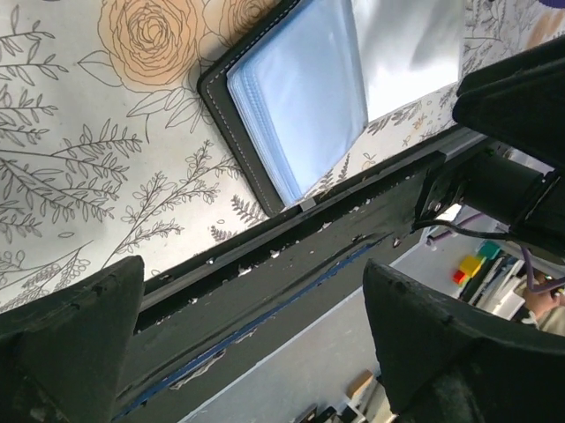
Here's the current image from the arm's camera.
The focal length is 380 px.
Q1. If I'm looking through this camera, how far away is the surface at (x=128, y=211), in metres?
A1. approx. 0.16 m

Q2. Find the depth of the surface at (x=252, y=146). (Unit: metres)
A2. approx. 0.18 m

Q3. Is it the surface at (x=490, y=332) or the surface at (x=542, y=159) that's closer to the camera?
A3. the surface at (x=490, y=332)

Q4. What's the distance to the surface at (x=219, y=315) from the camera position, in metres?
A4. approx. 0.25 m

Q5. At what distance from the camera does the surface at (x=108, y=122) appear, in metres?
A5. approx. 0.13 m

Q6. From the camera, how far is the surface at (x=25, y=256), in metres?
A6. approx. 0.14 m

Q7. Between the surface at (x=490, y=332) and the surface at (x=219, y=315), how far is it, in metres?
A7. approx. 0.20 m

